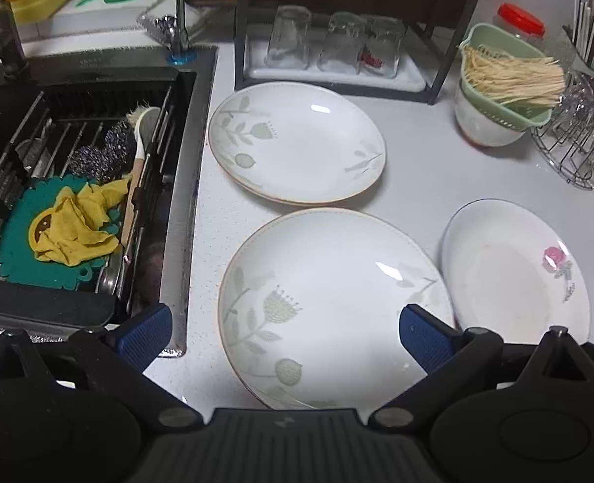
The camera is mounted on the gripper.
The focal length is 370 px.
**Given the surface at (294, 146) and the surface at (421, 355), return the one farther from the camera.**
surface at (294, 146)

**I want to know how far the surface at (417, 231) is from the camera. I need it in mm.**
367

**Which of these two is further from the camera: the surface at (473, 75), the surface at (440, 36)?**
surface at (440, 36)

**How much is the distance from the surface at (587, 275) to the surface at (473, 75)? I need it in mm.**
305

